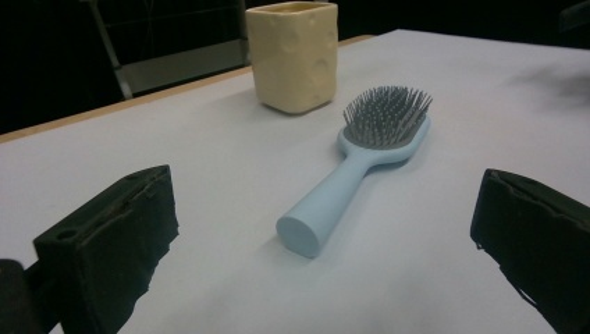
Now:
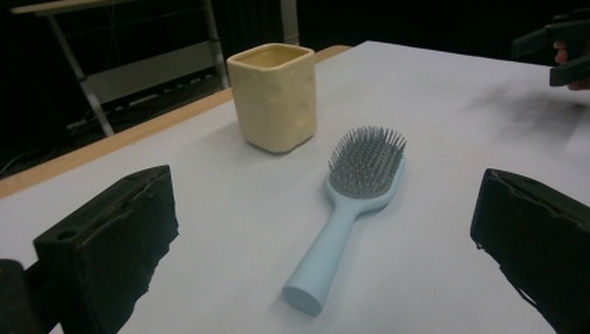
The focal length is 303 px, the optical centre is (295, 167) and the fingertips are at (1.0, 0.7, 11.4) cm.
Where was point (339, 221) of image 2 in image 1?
[349, 167]
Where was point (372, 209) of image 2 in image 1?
[388, 163]
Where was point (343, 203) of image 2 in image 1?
[355, 153]
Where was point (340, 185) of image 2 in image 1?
[354, 137]
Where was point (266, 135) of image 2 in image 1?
[280, 93]
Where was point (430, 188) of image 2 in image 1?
[456, 151]
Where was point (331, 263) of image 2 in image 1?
[336, 203]
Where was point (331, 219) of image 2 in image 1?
[341, 165]
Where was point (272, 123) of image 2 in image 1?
[287, 77]
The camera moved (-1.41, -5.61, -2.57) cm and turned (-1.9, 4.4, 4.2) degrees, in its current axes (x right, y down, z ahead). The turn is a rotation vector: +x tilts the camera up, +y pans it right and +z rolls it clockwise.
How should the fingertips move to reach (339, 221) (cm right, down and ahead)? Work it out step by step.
Same point in image 1: (349, 167)
Lens distortion: small
With the camera's turn undone = (349, 167) rotated by (1.9, -4.4, -4.2) degrees = (325, 154)
Parallax in y = 154 - 221 = -67 px
Pixels from centre = 154 - 167 = -13 px
Depth = (focal length × move down - pixels from centre × move ahead) / parallax = (303 × (-5.61) - (-13) × (-2.57)) / (-67) = (-1699.83 - 33.41) / (-67) = -1733.24 / (-67) = 25.9 cm
Right of the camera = (x - centre x) × depth / focal length = (339 - 295) × 25.9 / 303 = 3.8 cm
Down from the camera = (y - centre y) × depth / focal length = (221 - 167) × 25.9 / 303 = 4.6 cm
From the fingertips = (right, down, depth) - fingertips = (3.8, 4.6, 25.9) - (1.0, 0.7, 11.4) = (2.8, 3.9, 14.5) cm
If I closed now, would that point be between the fingertips? no
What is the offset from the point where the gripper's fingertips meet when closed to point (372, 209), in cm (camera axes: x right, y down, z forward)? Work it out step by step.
Same point in image 1: (388, 163)
Lens distortion: small
With the camera's turn undone = (388, 163) rotated by (1.9, -4.4, -4.2) degrees = (362, 147)
Parallax in y = 147 - 209 = -62 px
Pixels from centre = 147 - 167 = -20 px
Depth = (focal length × move down - pixels from centre × move ahead) / parallax = (303 × (-5.61) - (-20) × (-2.57)) / (-62) = (-1699.83 - 51.4) / (-62) = -1751.23 / (-62) = 28.2 cm
Right of the camera = (x - centre x) × depth / focal length = (372 - 295) × 28.2 / 303 = 7.2 cm
Down from the camera = (y - centre y) × depth / focal length = (209 - 167) × 28.2 / 303 = 3.9 cm
From the fingertips = (right, down, depth) - fingertips = (7.2, 3.9, 28.2) - (1.0, 0.7, 11.4) = (6.2, 3.2, 16.8) cm
If I closed now, would that point be between the fingertips? no
